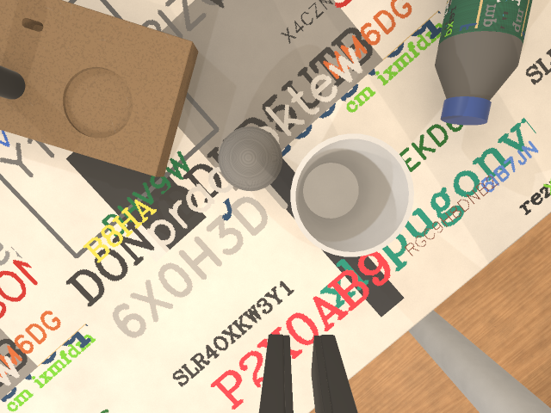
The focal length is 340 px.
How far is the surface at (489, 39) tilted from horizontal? 15 degrees
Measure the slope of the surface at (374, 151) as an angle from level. 82 degrees
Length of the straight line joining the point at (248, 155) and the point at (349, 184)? 0.090 metres
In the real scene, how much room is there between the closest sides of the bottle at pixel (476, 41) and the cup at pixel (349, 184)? 0.063 metres
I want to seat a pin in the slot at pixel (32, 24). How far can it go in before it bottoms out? 0.011 metres
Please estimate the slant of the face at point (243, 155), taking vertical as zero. 81 degrees
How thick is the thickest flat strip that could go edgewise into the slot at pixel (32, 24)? 0.007 metres
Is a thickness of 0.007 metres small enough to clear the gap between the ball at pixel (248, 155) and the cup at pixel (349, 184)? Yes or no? yes
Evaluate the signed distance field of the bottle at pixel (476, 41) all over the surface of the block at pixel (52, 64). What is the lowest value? 0.175 metres
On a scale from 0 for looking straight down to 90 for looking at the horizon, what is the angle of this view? 5 degrees
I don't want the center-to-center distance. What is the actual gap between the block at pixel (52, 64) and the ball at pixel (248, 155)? 0.041 metres
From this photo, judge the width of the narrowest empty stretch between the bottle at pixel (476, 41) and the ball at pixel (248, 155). 0.118 metres
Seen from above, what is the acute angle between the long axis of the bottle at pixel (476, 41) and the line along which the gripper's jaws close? 82 degrees
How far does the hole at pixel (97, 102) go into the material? 0.003 metres
